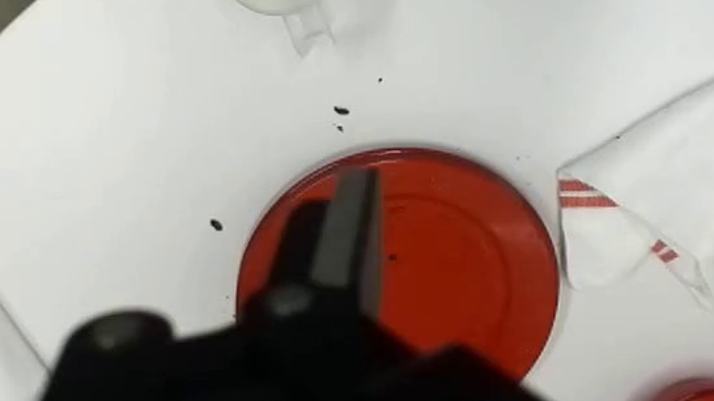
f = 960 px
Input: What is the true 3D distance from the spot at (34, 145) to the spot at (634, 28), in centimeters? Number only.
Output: 46.5
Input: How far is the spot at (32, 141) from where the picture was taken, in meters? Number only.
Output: 0.750
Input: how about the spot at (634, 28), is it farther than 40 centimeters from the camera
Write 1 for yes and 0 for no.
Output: 1
